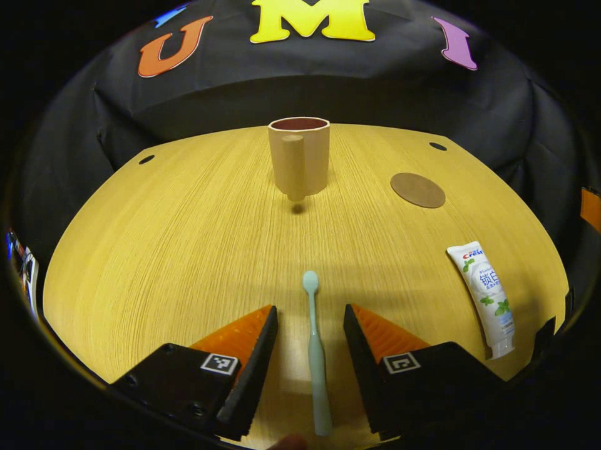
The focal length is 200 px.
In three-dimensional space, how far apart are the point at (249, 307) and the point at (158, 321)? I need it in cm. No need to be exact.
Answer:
11 cm
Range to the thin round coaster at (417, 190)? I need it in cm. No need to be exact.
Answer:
27 cm
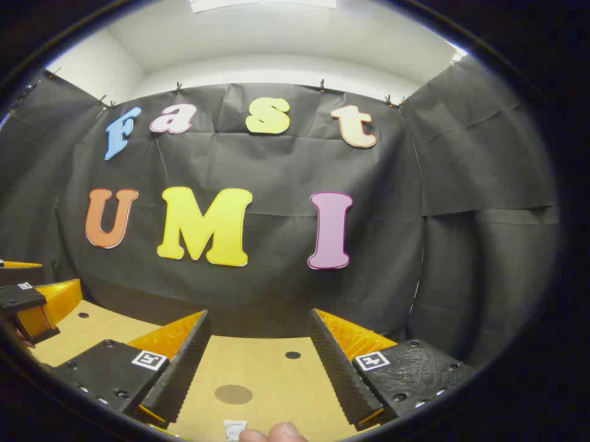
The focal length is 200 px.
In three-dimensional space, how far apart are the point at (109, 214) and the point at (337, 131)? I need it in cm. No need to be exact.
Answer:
108 cm
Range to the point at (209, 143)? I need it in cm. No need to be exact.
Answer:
71 cm
